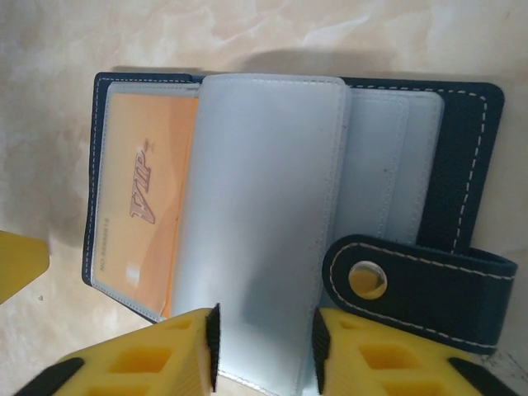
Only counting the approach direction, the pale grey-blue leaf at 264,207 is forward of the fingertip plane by 19 millimetres.
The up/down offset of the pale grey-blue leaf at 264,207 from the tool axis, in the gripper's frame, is 28 millimetres up.
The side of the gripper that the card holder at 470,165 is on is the right.
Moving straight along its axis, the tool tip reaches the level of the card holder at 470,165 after 9 millimetres.
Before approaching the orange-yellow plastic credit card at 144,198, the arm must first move 49 millimetres to the left and 16 millimetres up.
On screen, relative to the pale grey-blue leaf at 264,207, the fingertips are lower.
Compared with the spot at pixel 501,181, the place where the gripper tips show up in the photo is lower.
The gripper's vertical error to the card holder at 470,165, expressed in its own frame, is 45 millimetres up.
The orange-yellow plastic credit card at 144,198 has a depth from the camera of 133 millimetres.
